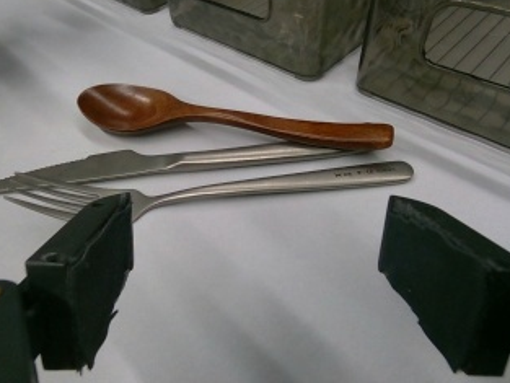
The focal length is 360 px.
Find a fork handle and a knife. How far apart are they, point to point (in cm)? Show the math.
Fork handle: at (388, 173), depth ~ 17.1 cm
Knife: at (116, 165), depth ~ 19.6 cm
Offset across the image ~ 13.9 cm
Depth offset = 19.6 - 17.1 = 2.5 cm
Distance = sqrt(offset across the image**2 + depth offset**2) = sqrt(13.9**2 + 2.5**2) = 14.1 cm
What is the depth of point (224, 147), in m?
0.20
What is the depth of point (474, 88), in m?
0.17
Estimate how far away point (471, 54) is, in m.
0.23
